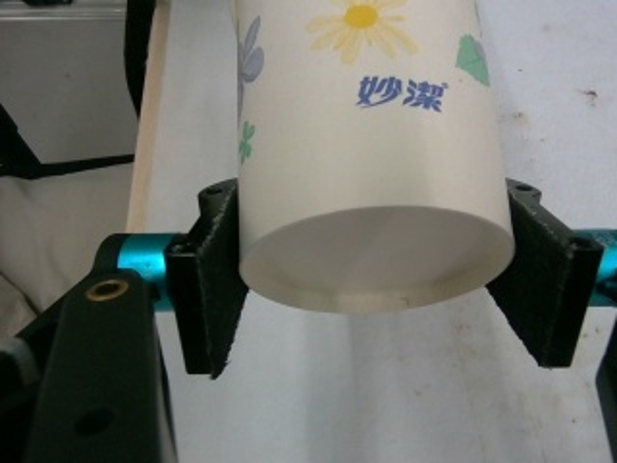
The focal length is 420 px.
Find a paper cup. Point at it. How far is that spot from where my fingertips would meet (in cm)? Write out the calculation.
Where the fingertips would meet: at (364, 255), depth ≈ 11.2 cm
Paper cup: at (373, 193), depth ≈ 6.9 cm
Forward = object depth − fingertip depth = 6.9 − 11.2 = -4.3 cm
Right of the fingertips ≈ -0.2 cm
Down from the fingertips ≈ -1.3 cm
Total distance = √(forward² + right² + down²) = √((-4.3)² + (-0.2)² + (-1.3)²) = 4.5 cm
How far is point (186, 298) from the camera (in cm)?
7.7
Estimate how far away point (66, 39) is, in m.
1.288
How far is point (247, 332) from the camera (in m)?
0.187
